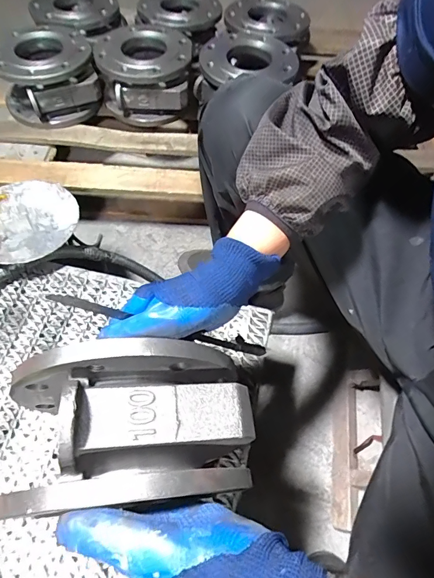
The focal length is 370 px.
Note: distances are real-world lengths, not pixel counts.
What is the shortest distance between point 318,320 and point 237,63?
610 millimetres

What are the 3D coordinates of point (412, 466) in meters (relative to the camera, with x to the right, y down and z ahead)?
(0.178, 0.162, 0.339)

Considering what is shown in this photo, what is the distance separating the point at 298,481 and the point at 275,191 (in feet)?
1.677

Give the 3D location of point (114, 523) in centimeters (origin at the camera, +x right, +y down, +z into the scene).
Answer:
(-6.3, 14.4, 22.8)

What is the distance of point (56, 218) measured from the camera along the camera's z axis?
58.3 centimetres

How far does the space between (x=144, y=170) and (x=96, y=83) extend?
24.9cm

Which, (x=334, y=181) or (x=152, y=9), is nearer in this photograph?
(x=334, y=181)

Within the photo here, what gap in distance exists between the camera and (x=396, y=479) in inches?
13.52

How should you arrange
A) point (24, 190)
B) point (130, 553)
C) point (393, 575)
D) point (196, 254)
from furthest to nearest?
point (196, 254) > point (24, 190) > point (393, 575) > point (130, 553)

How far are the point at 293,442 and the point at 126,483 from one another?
1.572ft

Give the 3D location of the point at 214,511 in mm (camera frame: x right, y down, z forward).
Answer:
(-1, 158, 264)

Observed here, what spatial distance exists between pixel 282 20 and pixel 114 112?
1.589ft

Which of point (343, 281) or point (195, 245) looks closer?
point (343, 281)

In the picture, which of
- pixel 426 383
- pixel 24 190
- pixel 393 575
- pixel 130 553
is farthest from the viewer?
pixel 24 190

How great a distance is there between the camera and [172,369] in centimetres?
32.6

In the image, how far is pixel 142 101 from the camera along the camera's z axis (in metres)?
0.827

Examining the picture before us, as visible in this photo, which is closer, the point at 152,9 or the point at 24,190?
the point at 24,190

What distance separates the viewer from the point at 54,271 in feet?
1.896

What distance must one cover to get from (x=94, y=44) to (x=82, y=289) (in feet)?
2.031

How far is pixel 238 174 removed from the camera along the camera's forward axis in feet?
1.167

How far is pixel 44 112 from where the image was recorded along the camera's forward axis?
31.97 inches

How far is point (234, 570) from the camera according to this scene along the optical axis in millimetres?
212

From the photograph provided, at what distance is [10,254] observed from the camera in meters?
0.540
